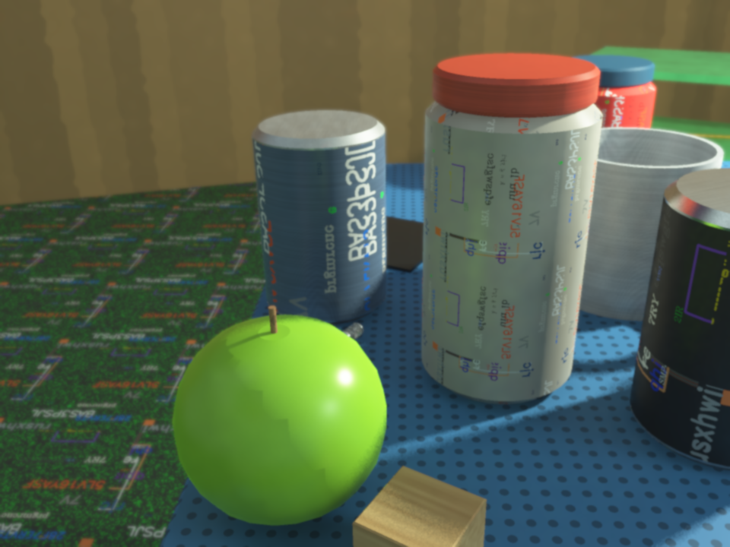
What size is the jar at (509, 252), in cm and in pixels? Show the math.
Physical size ≈ 16.0 cm
Endpoints: (505, 404), (515, 53)
Size in pixels = √((515 − 505)² + (404 − 53)²) = 351 px
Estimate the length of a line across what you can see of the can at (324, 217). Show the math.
Physical size ≈ 7.1 cm
Endpoints: (259, 218), (385, 217)
Size in pixels = √((385 − 259)² + (218 − 217)²) = 126 px
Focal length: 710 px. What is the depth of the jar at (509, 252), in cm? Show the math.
Depth = focal length × physical size ÷ size in pixels = 710 × 16.0 ÷ 351 = 32.4 cm
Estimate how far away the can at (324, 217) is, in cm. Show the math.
Depth = focal length × physical size ÷ size in pixels = 710 × 7.1 ÷ 126 = 40.0 cm
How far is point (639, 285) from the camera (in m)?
0.40
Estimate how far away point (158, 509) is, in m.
1.50
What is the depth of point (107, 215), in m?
3.12
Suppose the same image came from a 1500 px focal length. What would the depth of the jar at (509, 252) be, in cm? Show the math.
Depth = focal length × physical size ÷ size in pixels = 1500 × 16.0 ÷ 351 = 68.4 cm
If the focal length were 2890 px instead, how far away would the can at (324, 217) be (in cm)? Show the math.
Depth = focal length × physical size ÷ size in pixels = 2890 × 7.1 ÷ 126 = 162.8 cm
